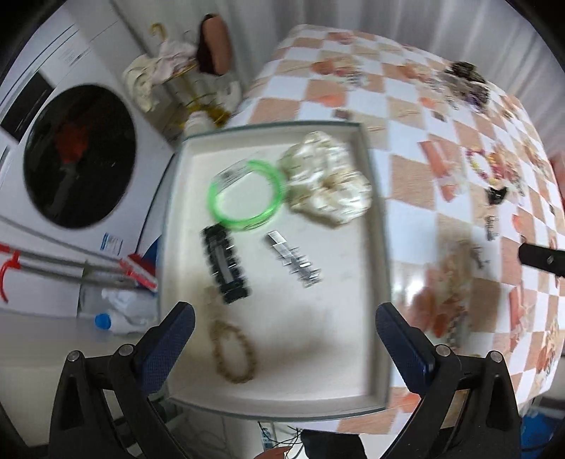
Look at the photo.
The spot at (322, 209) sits 0.192 metres from the camera.
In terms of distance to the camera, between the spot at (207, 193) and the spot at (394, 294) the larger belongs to the spot at (207, 193).
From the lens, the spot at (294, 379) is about 0.179 metres away.
